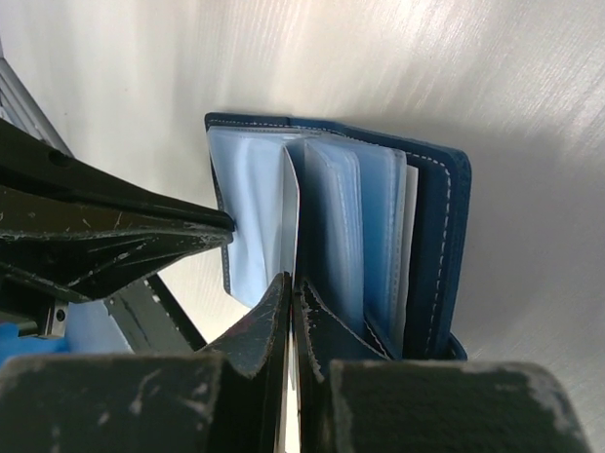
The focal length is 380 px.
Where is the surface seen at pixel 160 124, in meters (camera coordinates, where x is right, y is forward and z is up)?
(-0.091, 0.243, 0.065)

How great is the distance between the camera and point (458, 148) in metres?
0.113

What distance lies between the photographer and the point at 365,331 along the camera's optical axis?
12.9 centimetres

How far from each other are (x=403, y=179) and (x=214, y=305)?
0.585 ft

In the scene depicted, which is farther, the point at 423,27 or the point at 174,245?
the point at 174,245

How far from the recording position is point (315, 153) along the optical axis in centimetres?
13.2

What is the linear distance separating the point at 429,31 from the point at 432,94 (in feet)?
0.057

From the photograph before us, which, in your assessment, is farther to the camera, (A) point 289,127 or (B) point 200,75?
(B) point 200,75

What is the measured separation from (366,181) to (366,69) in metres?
0.040

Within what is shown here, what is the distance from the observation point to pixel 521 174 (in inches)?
4.04

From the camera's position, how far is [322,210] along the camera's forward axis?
0.436 feet

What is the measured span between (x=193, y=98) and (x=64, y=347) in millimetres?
653

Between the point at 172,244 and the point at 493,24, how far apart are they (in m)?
0.158

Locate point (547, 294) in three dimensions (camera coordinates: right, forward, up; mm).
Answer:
(69, 105, -19)

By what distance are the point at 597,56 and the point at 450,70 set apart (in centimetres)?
3.5

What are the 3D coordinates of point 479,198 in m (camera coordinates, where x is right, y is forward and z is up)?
(0.052, 0.112, 0.008)

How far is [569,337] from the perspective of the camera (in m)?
0.104

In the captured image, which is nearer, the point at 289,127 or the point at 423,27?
the point at 423,27

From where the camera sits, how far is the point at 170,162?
246 mm

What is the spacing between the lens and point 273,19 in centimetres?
15.4

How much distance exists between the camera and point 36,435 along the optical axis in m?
0.029

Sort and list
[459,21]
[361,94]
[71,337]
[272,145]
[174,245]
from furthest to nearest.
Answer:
[71,337] → [174,245] → [272,145] → [361,94] → [459,21]

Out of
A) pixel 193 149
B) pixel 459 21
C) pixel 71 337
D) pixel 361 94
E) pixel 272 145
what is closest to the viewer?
pixel 459 21
